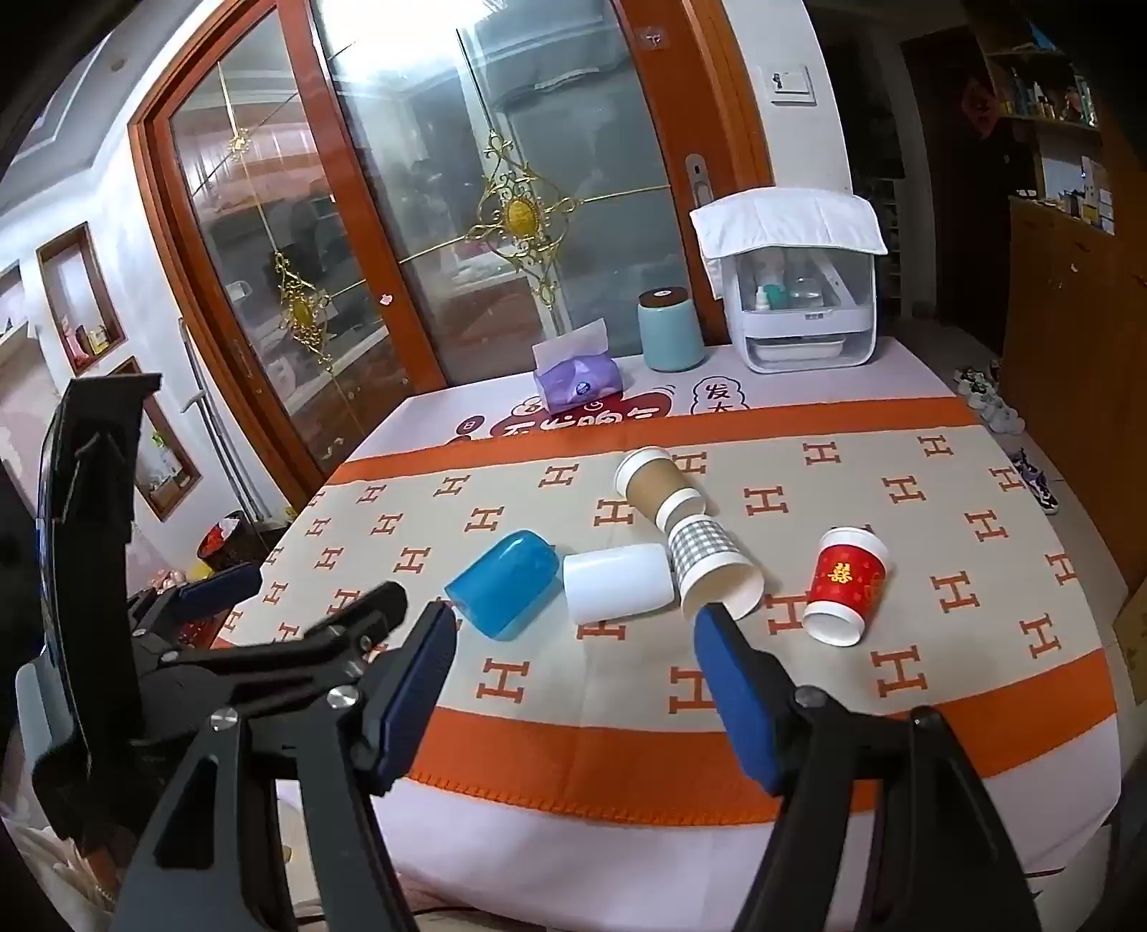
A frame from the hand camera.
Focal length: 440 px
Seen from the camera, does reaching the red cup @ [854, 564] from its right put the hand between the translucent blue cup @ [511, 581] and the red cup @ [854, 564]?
no
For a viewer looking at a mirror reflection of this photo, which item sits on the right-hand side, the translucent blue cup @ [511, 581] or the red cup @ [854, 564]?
the translucent blue cup
